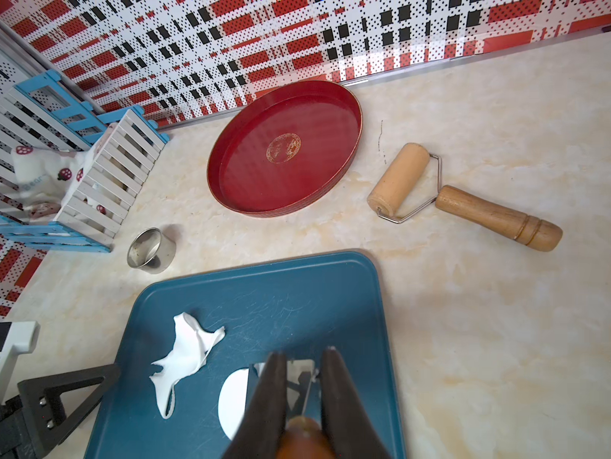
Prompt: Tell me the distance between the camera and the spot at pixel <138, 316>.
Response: 40.4 cm.

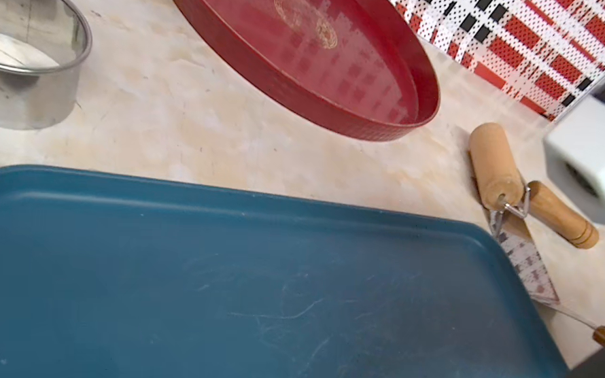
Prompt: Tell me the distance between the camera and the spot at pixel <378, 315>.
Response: 27.0 cm.

